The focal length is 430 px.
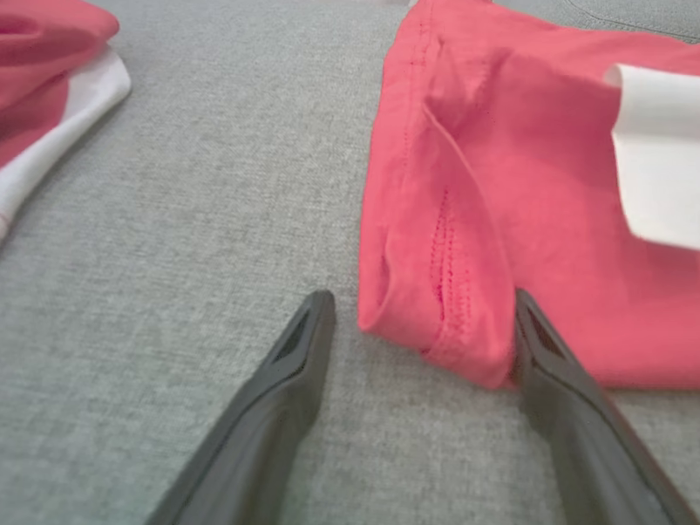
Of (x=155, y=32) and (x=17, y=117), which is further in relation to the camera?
(x=155, y=32)

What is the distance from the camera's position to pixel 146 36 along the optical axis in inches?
8.67

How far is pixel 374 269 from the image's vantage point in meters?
0.103

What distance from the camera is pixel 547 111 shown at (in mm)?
121

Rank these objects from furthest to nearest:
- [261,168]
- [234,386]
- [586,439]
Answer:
[261,168]
[234,386]
[586,439]

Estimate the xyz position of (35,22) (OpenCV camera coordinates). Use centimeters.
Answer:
(-9.6, -7.4, 14.3)

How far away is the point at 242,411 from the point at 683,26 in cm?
53.7

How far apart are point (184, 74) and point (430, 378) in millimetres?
162

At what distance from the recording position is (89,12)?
181mm

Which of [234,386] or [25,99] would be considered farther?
[25,99]

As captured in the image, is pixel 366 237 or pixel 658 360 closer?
pixel 658 360

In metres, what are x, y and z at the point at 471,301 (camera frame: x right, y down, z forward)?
(0.028, 0.009, 0.094)

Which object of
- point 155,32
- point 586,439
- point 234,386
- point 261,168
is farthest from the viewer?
point 155,32

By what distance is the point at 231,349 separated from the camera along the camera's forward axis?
0.098 m

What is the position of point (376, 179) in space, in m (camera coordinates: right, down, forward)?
(0.008, -0.024, 0.123)

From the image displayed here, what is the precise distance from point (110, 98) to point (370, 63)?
0.333 feet

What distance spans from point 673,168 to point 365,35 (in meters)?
0.167

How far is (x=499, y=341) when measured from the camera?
8.8 centimetres

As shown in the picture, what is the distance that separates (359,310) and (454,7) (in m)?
0.188

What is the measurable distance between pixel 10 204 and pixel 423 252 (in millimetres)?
110

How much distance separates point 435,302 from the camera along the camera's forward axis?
93 mm

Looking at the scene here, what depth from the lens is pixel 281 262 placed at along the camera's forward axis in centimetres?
11.3

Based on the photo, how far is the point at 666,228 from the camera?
0.093 m
